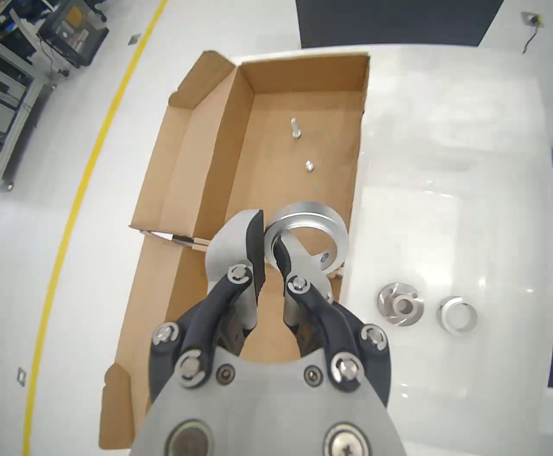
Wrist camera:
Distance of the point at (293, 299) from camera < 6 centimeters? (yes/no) no
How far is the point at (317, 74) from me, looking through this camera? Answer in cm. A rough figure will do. about 34 centimeters
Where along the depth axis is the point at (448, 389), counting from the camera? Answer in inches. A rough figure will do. about 9 inches
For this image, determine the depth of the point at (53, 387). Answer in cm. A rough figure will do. about 125 centimeters
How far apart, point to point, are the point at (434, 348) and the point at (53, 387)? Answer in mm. about 2173 millimeters
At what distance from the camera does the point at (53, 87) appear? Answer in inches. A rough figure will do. about 78 inches
